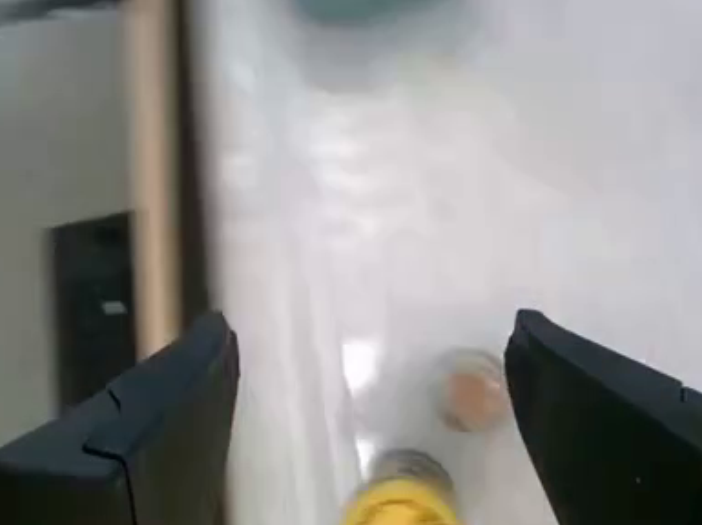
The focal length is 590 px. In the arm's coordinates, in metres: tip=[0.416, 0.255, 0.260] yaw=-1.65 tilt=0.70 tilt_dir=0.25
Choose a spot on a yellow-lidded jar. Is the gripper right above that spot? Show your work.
Yellow-lidded jar: pixel (398, 516)
Spot straight below the gripper: (441, 395)
Offset right in the image ≈ -0.015 m
Offset up in the image ≈ -0.047 m
Image right, in the arm's axes = (cos(yaw), sin(yaw)) = (cos(-1.65), sin(-1.65)) = (-0.079, -0.997)
Image up, in the arm's axes = (-sin(yaw), cos(yaw)) = (0.997, -0.079)
Move = offset right × image right + offset up × image up = -0.015 × (-0.079, -0.997) + (-0.047) × (0.997, -0.079) = (-0.046, 0.019) m
Goal = tip + move = (0.416, 0.255) + (-0.046, 0.019) = (0.370, 0.274) m
Length of the move = √((-0.046)² + 0.019²) = 0.050 m
Lined up (within 0.02 m)? 0.050 ≥ 0.02, so no
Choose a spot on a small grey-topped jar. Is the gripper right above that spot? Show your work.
Small grey-topped jar: pixel (473, 391)
Spot straight below the gripper: (441, 395)
Offset right in the image ≈ 0.015 m
Offset up in the image ≈ 0.001 m
Image right, in the arm's axes = (cos(yaw), sin(yaw)) = (cos(-1.65), sin(-1.65)) = (-0.079, -0.997)
Image up, in the arm's axes = (-sin(yaw), cos(yaw)) = (0.997, -0.079)
Move = offset right × image right + offset up × image up = 0.015 × (-0.079, -0.997) + 0.001 × (0.997, -0.079) = (0.000, -0.015) m
Goal = tip + move = (0.416, 0.255) + (0.000, -0.015) = (0.416, 0.240) m
Length of the move = √(0.000² + (-0.015)²) = 0.015 m
Lined up (within 0.02 m)? 0.015 < 0.02, so yes
